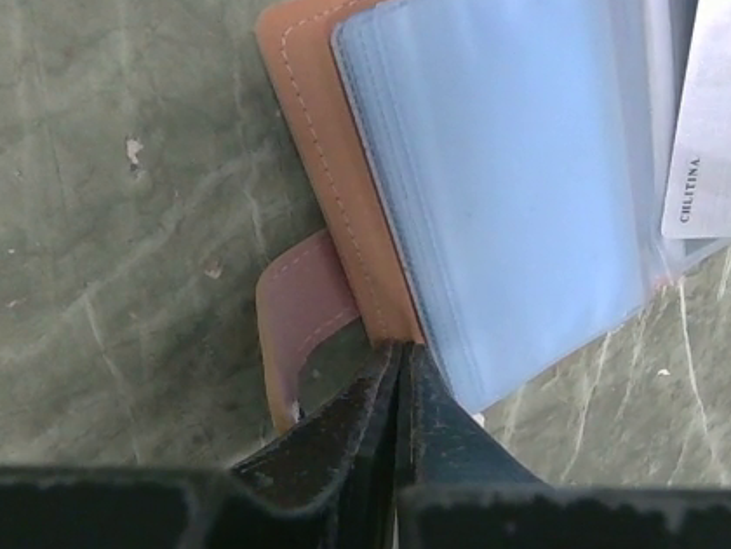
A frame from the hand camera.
[request] farther from camera: the card holder near <310, 65> than pixel <719, 234>? Yes or no?
[reply] no
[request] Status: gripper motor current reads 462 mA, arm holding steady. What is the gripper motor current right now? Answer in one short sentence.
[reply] The gripper motor current is 462 mA.
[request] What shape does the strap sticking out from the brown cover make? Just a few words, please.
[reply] a curved, bent band
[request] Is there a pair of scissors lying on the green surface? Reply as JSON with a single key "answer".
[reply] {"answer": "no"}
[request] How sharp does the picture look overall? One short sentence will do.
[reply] The picture is somewhat soft, and the dark gripper at the bottom edge is blurry.
